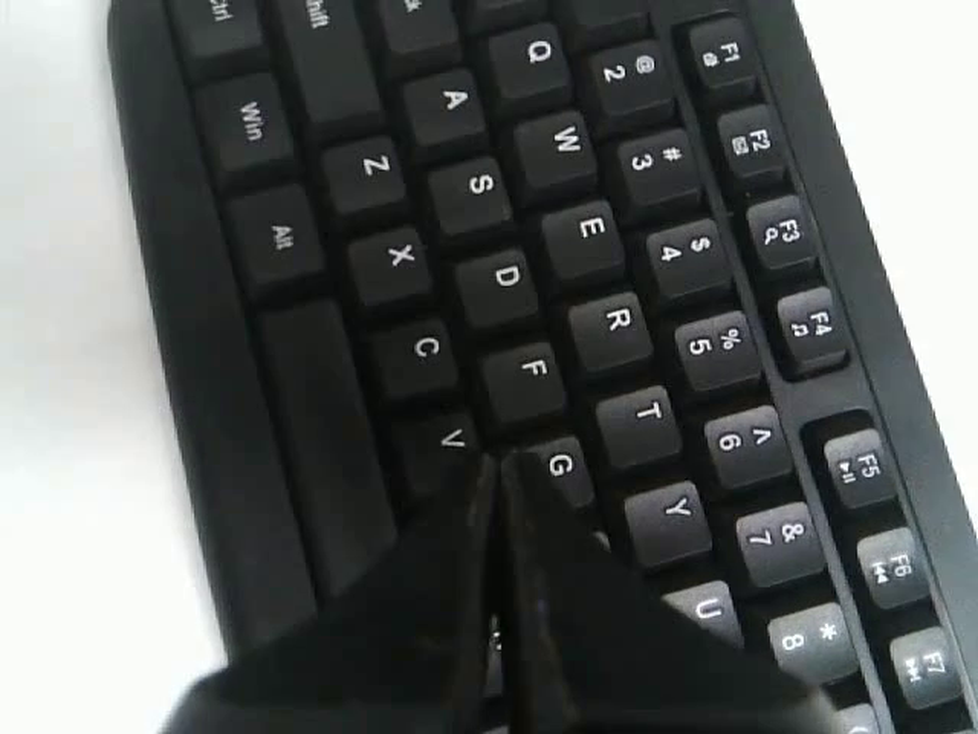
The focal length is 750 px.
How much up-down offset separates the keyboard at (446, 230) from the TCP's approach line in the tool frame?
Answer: 0.04m up
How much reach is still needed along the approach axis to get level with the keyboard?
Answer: 0.04m
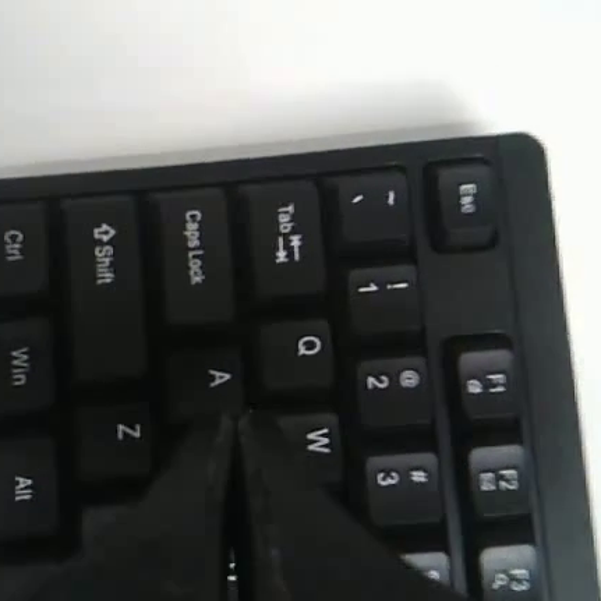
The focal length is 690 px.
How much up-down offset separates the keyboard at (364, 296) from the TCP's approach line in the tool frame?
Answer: 0.03m up
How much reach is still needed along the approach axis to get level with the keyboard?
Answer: 0.03m
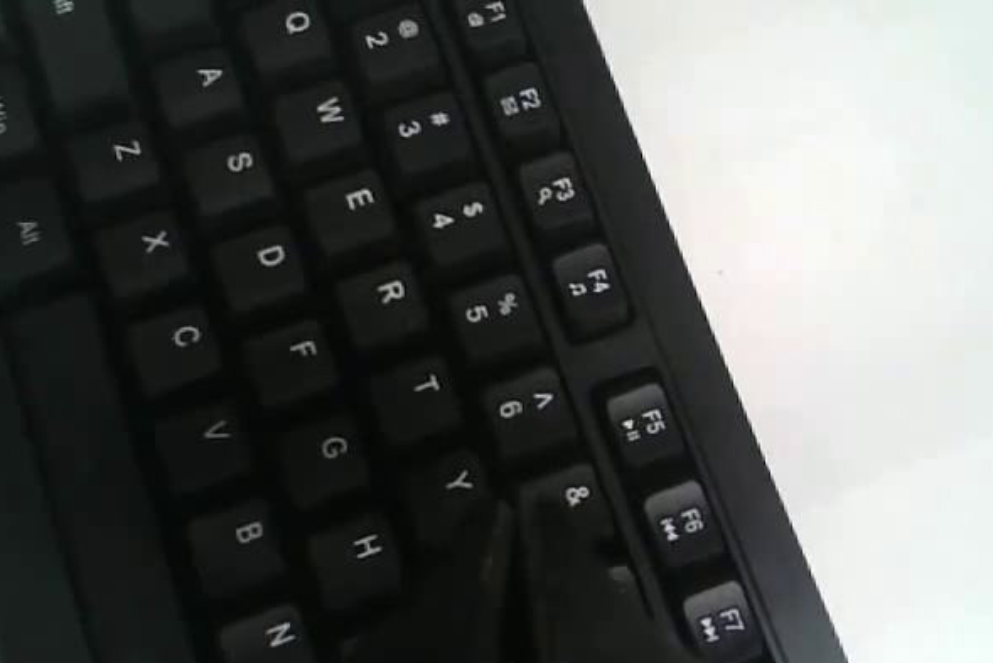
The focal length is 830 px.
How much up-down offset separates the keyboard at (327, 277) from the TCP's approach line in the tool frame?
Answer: 0.04m up
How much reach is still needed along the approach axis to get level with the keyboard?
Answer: 0.05m
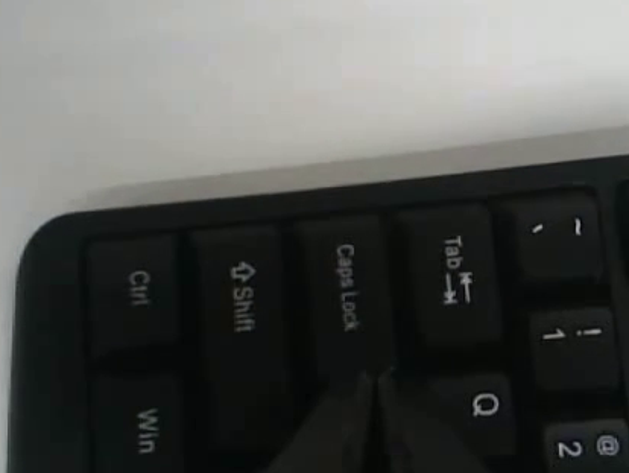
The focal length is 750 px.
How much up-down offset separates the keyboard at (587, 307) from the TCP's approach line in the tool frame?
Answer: 0.02m up
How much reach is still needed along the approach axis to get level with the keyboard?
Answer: 0.02m
